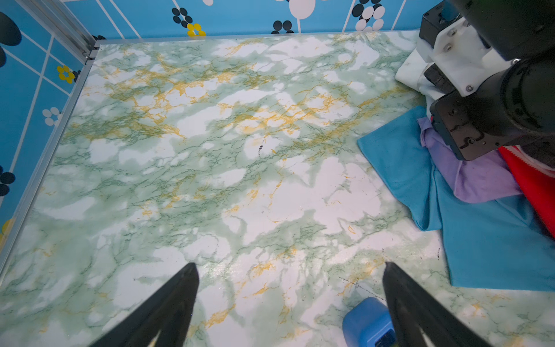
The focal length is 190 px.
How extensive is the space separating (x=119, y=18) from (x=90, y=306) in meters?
0.483

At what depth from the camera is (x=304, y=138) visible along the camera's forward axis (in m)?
0.326

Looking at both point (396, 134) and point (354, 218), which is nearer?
point (354, 218)

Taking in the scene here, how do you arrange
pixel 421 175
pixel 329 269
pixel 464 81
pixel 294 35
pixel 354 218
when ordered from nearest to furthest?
1. pixel 464 81
2. pixel 329 269
3. pixel 354 218
4. pixel 421 175
5. pixel 294 35

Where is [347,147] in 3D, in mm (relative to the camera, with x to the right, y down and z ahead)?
(96, -21, 321)

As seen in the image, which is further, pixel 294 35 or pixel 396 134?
pixel 294 35

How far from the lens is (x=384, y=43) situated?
16.49 inches

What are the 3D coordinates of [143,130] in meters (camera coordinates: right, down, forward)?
(-0.245, -0.048, 0.324)

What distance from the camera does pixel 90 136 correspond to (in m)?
0.318

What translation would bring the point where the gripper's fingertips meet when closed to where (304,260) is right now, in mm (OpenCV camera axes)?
(21, 71, 161)

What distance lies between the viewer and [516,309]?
23.8 cm

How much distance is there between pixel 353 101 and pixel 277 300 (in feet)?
1.047

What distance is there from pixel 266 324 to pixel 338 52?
0.448 metres

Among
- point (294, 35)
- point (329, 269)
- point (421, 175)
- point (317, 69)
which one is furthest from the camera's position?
point (294, 35)

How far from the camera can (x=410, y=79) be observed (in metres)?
0.357

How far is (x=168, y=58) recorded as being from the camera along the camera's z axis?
38.8 cm

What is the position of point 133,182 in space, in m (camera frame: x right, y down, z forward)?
(-0.235, 0.030, 0.290)

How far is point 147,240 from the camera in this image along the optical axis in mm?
260

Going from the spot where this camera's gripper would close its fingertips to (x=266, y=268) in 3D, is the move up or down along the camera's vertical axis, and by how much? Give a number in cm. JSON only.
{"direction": "down", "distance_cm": 7.8}

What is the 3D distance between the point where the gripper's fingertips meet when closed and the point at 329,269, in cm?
18.5

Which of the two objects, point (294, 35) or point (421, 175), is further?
point (294, 35)

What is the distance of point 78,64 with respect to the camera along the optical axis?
42.7 cm

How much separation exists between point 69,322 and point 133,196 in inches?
5.58

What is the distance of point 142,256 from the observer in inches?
9.97

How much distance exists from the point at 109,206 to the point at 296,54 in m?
0.399

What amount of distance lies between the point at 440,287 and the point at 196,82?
48.4 centimetres

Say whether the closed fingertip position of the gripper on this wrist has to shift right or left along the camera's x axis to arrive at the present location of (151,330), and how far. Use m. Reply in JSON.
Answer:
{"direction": "left", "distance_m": 0.046}
